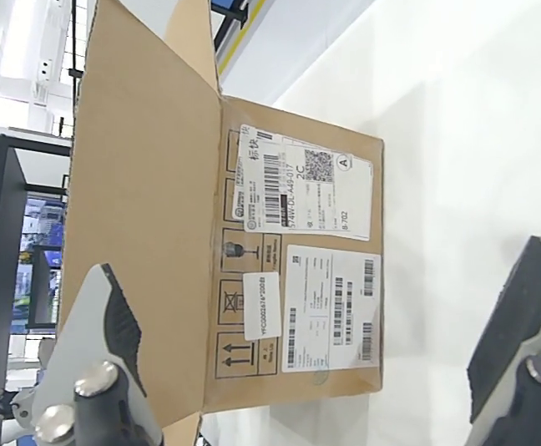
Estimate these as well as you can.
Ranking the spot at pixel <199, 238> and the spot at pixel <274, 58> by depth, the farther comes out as the spot at pixel <274, 58>.
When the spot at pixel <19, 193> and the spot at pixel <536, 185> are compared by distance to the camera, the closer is the spot at pixel <536, 185>.
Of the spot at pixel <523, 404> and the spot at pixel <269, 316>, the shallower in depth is the spot at pixel <523, 404>.
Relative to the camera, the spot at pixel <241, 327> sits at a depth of 30 cm.
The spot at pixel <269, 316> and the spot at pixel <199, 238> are 8 cm apart.
